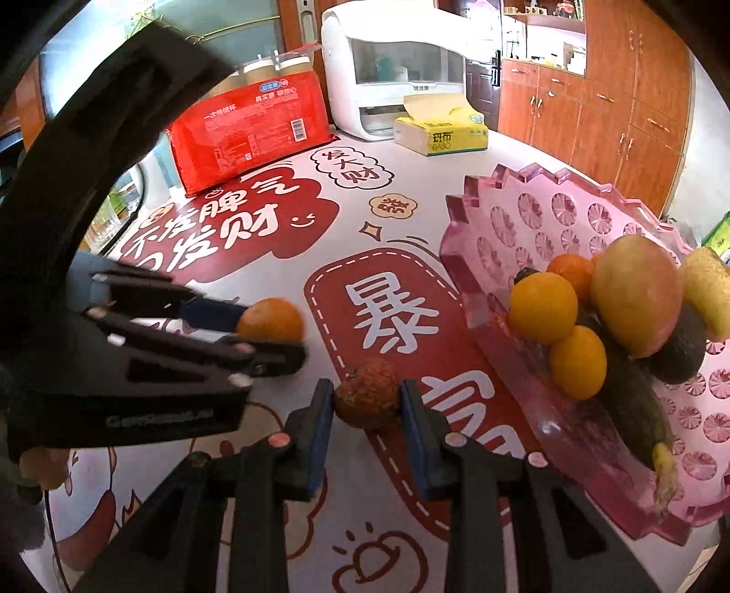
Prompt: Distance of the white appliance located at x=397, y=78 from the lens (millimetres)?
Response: 344

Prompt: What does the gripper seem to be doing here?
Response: It is holding a small round reddish-brown item between its jaws above the table.

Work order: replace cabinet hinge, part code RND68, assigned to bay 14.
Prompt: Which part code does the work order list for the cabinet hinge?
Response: The work order lists part code RND68.

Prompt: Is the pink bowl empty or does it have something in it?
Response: It has several pieces of produce in it.

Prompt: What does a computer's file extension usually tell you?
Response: The type of file

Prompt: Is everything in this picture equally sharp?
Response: No, the dark gripper on the left looks blurry, while the printed tablecloth and the bowl are clearer.

